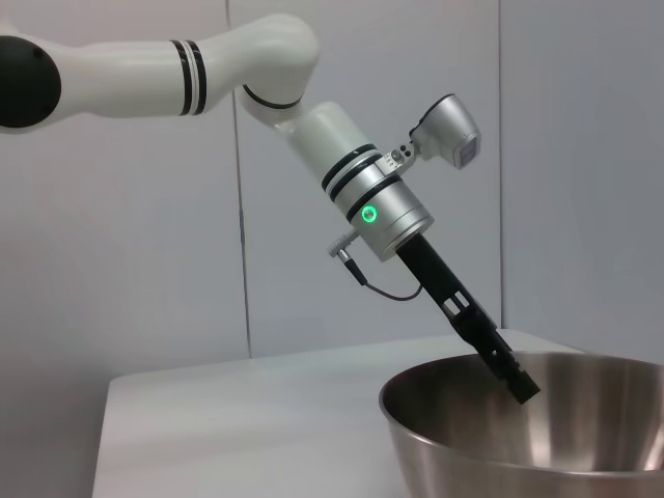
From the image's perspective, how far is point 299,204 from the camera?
915 millimetres

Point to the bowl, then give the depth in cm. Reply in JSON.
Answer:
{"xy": [540, 437], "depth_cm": 50.0}

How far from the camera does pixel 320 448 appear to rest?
0.625 m

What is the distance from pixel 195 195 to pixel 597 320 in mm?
566

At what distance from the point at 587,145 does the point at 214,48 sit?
52.7 centimetres

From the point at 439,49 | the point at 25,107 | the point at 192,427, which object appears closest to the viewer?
the point at 25,107

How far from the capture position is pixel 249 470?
592 millimetres

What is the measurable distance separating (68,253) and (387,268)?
449mm

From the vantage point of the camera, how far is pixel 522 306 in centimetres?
97.3

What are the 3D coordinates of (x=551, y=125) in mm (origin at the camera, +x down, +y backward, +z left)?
(-177, -892, -299)

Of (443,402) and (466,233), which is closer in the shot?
(443,402)

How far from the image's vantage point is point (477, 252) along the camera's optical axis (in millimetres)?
999

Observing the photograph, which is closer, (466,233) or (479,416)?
(479,416)

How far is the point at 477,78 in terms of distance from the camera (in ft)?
3.206

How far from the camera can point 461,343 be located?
94.3cm

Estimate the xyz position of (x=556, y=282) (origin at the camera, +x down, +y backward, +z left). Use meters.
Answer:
(0.046, -0.899, -0.309)

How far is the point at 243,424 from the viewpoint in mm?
694

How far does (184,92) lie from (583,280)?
1.936 feet
